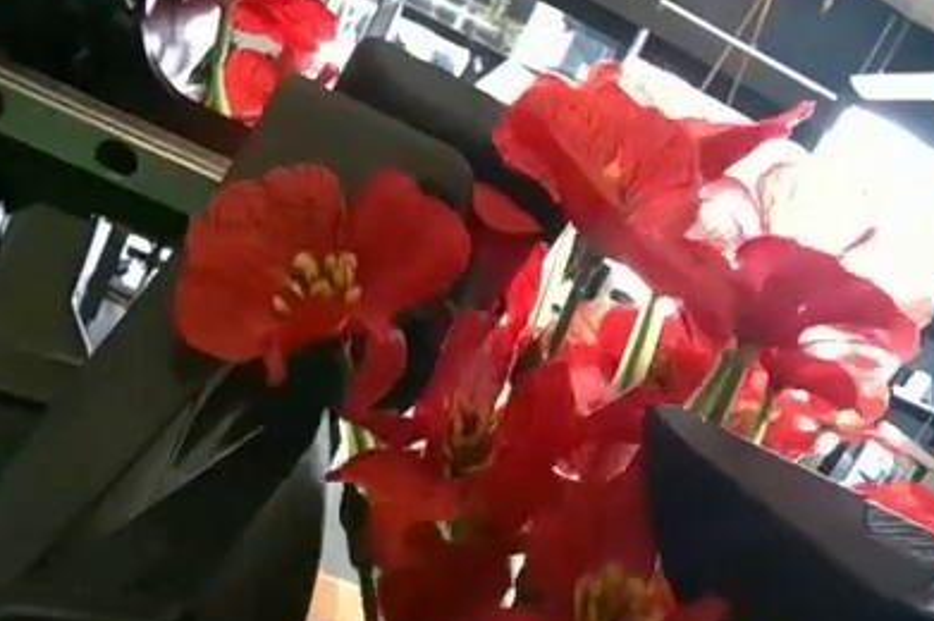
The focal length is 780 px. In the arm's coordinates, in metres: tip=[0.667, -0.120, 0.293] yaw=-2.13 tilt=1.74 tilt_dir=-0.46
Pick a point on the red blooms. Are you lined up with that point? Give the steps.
Red blooms: at (531, 490)
Going straight down, the gripper lands at: (505, 444)
Offset right in the picture ≈ 0.002 m
Offset up in the picture ≈ -0.015 m
Picture right, in the arm's axes = (cos(yaw), sin(yaw)) = (cos(-2.13), sin(-2.13)) = (-0.531, -0.848)
Picture up, in the arm's axes = (-sin(yaw), cos(yaw)) = (0.848, -0.531)
Move = offset right × picture right + offset up × picture up = 0.002 × (-0.531, -0.848) + (-0.015) × (0.848, -0.531) = (-0.014, 0.006) m
Goal = tip + move = (0.667, -0.120) + (-0.014, 0.006) = (0.653, -0.114) m
Length of the move = √((-0.014)² + 0.006²) = 0.015 m
Lined up (within 0.02 m)? 0.015 < 0.02, so yes
